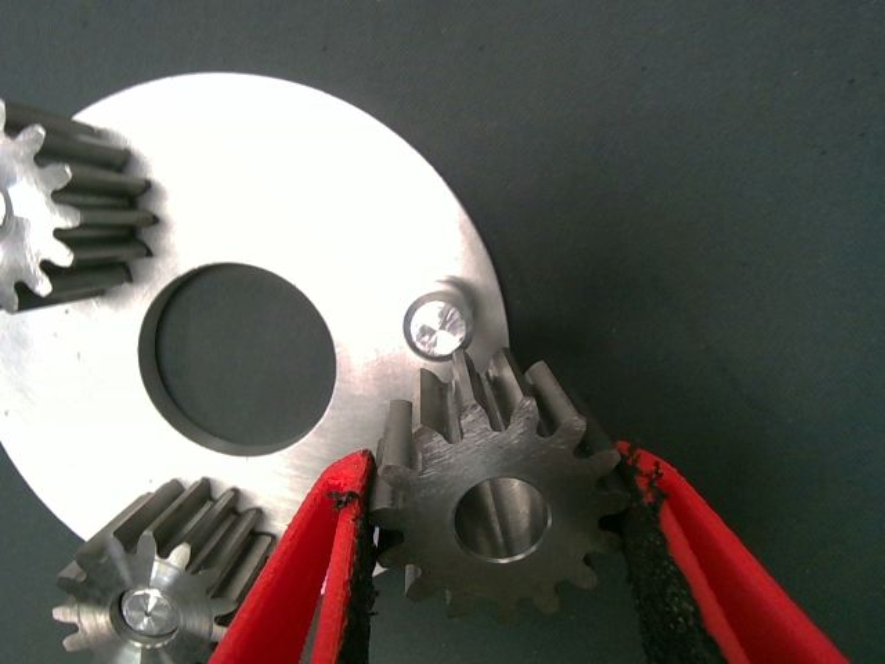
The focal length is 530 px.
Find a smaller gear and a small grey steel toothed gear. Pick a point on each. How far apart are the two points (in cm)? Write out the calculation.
Smaller gear: pixel (72, 220), depth ≈ 10.1 cm
Small grey steel toothed gear: pixel (490, 501), depth ≈ 9.2 cm
Difference across the image ≈ 9.4 cm
Depth difference = 10.1 − 9.2 = 0.9 cm
Distance = √(difference across the image² + depth difference²) = √(9.4² + 0.9²) = 9.4 cm
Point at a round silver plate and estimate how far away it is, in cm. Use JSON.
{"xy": [278, 179], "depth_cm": 12.4}
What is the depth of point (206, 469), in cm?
13.9
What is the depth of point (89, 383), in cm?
13.4
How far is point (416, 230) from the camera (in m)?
0.13
